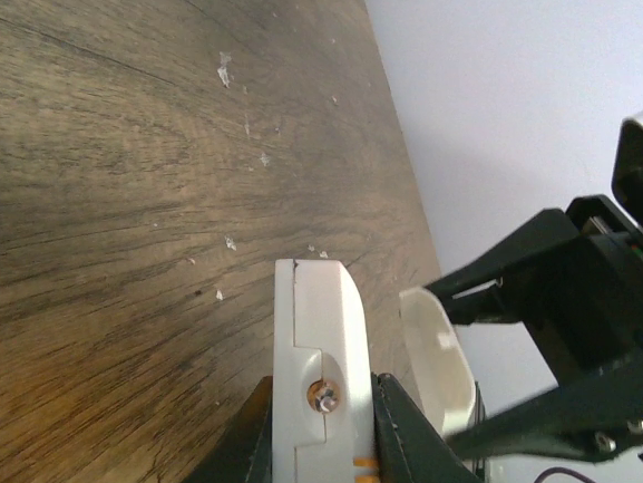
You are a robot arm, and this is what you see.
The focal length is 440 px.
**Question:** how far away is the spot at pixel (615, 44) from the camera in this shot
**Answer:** 59.8 centimetres

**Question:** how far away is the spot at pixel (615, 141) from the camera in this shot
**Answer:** 61.3 centimetres

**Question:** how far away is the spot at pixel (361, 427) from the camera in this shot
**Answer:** 7.9 centimetres

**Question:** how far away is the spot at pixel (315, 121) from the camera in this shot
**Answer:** 30.9 centimetres

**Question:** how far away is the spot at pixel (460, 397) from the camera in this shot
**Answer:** 13.8 centimetres

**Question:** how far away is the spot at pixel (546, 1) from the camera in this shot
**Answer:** 61.8 centimetres

